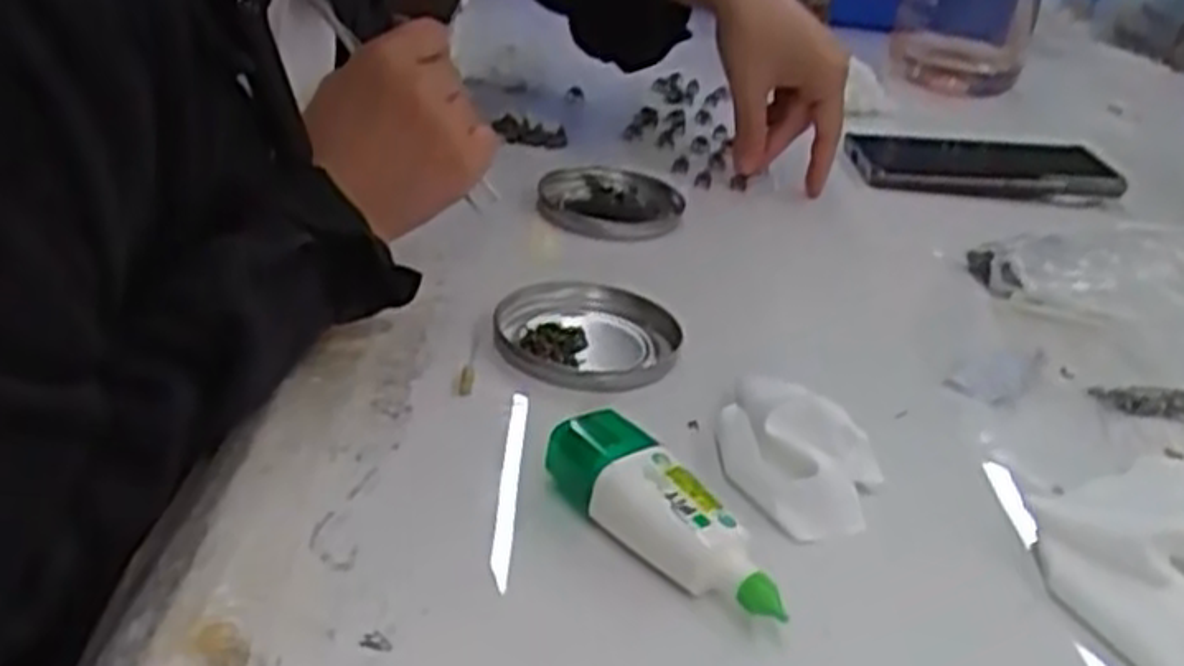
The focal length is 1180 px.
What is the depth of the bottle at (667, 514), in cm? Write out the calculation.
Endpoints: (549, 433), (788, 620)
Actual size ≈ 9.8 cm
Apparent size = sqrt((788 - 549)^2 + (620 - 433)^2) = 303 px
Depth = focal length * actual size / apparent size = 1180 * 9.8 / 303 = 38.2 cm
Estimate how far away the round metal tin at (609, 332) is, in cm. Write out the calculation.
Endpoints: (492, 321), (679, 351)
Actual size ≈ 8.1 cm
Apparent size = sqrt((679 - 492)^2 + (351 - 321)^2) = 189 px
Depth = focal length * actual size / apparent size = 1180 * 8.1 / 189 = 50.6 cm
